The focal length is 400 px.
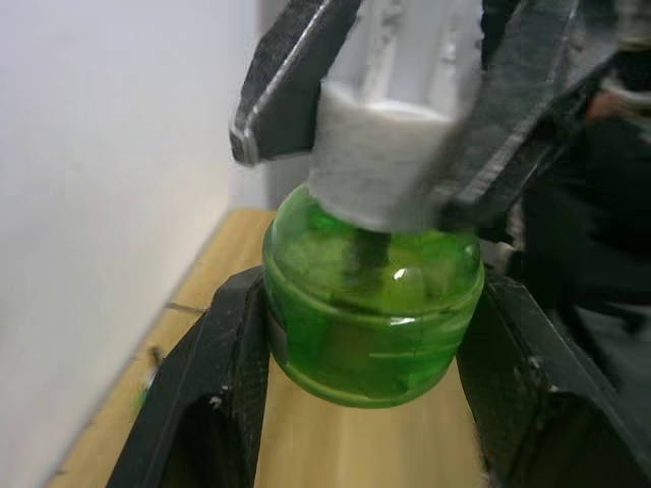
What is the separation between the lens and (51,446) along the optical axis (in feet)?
0.87

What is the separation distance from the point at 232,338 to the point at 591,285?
3.013 feet

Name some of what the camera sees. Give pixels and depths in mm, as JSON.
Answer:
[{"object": "green liquid bottle", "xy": [373, 316], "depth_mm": 62}]

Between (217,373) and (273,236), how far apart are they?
0.02m

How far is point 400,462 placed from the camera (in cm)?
28.6

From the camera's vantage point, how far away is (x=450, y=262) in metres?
0.06

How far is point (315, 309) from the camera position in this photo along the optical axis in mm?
63

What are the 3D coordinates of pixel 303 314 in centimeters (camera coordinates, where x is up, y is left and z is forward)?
(-1.2, 0.4, 6.5)

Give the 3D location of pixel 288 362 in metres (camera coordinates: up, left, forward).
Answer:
(-0.022, 0.007, 0.074)

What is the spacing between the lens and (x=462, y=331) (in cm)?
7.0

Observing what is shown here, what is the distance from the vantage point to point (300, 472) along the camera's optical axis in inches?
10.98

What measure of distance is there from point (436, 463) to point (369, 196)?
0.29 m

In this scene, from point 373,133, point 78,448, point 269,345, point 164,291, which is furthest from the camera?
point 164,291

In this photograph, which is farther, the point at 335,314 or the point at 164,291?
the point at 164,291

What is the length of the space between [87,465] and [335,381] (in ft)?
0.98

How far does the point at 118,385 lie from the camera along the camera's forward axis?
13.02 inches

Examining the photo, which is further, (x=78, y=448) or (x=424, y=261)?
(x=78, y=448)

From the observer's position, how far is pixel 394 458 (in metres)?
0.29
